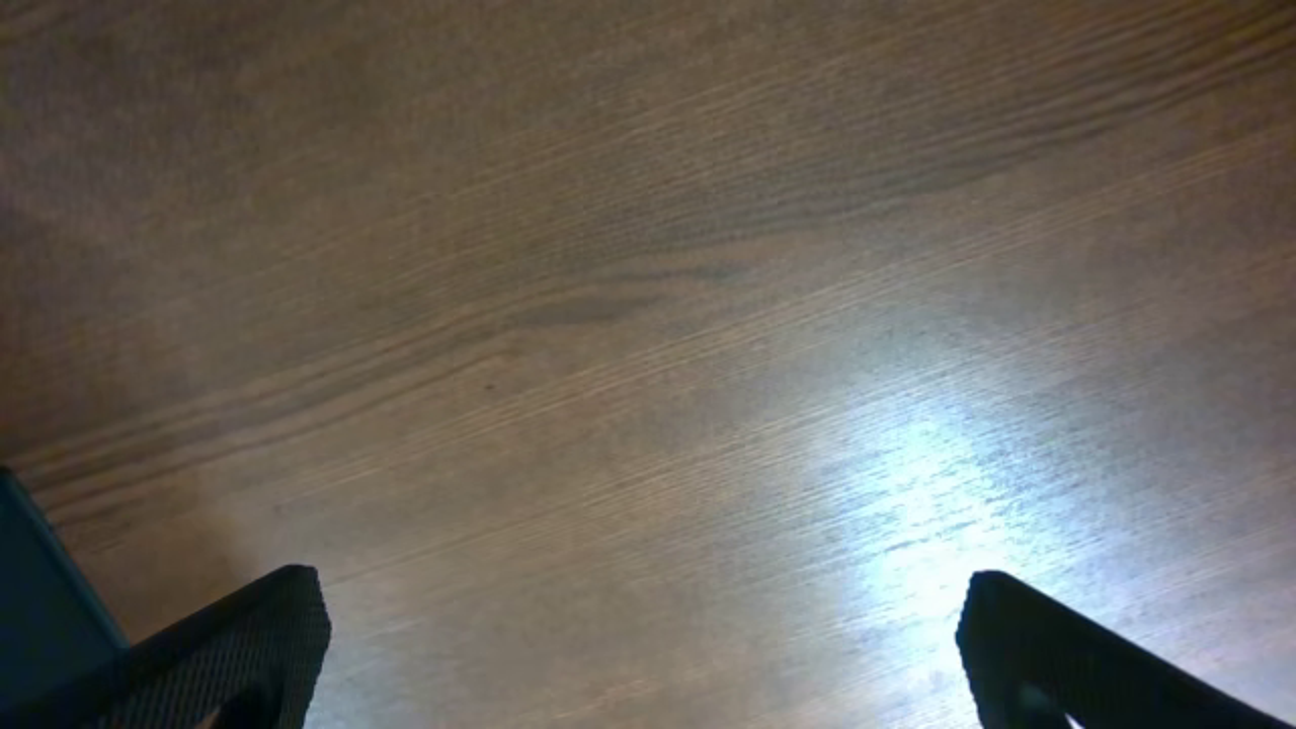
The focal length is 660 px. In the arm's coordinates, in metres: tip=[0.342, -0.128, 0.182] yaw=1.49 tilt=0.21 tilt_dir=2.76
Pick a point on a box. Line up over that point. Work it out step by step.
Box: pixel (37, 588)
Spot straight below the gripper: (615, 342)
Error right in the picture ~ -0.247 m
Error up in the picture ~ -0.103 m
Picture right, in the arm's axes = (cos(yaw), sin(yaw)) = (cos(1.49), sin(1.49)) = (0.081, 0.997)
Picture up, in the arm's axes = (-sin(yaw), cos(yaw)) = (-0.997, 0.081)
Move = error right * picture right + error up * picture up = -0.247 * (0.081, 0.997) + (-0.103) * (-0.997, 0.081) = (0.083, -0.255) m
Target = tip + move = (0.342, -0.128) + (0.083, -0.255) = (0.425, -0.383) m
Length of the move = sqrt(0.083**2 + (-0.255)**2) = 0.268 m
Lined up to begin with (within 0.02 m)? 0.268 >= 0.02, so no
